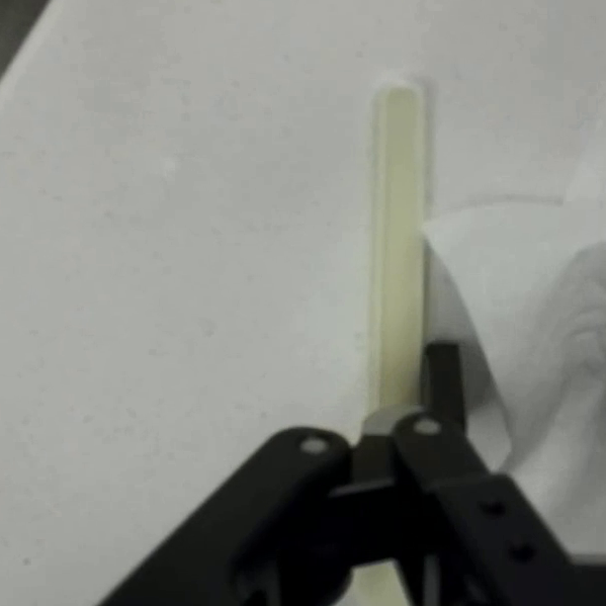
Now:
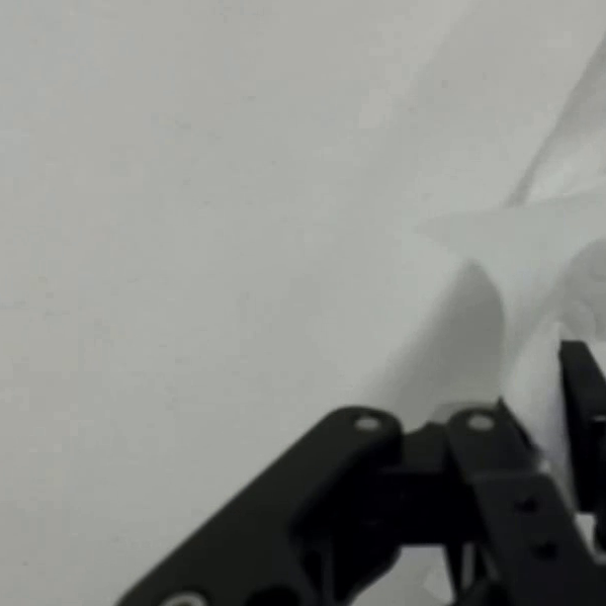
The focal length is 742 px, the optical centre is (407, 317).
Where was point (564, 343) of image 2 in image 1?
moved
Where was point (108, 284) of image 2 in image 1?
out of view
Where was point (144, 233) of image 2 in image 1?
out of view
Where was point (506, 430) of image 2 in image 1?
on the gripper
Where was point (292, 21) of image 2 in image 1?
out of view
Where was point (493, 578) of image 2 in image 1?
on the gripper
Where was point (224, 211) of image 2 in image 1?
out of view
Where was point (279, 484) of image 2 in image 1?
on the gripper
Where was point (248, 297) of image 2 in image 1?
out of view
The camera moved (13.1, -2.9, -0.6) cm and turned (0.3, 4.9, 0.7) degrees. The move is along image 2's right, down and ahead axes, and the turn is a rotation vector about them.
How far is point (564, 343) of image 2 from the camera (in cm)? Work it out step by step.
Match in image 1: it moved, so can't triangulate
Estimated depth ≈ 16.5 cm
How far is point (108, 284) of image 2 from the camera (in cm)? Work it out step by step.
Match in image 1: out of view, so can't triangulate
Estimated depth ≈ 18.0 cm
